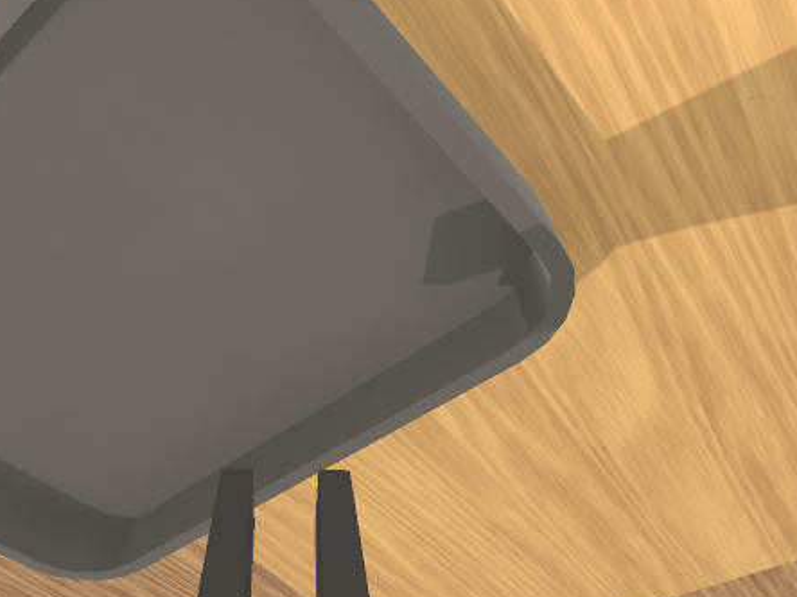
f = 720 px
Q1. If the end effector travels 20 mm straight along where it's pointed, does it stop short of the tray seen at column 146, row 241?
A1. Yes.

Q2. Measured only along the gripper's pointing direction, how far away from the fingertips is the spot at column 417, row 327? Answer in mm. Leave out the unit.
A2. 40

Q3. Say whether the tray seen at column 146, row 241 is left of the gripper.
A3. Yes.

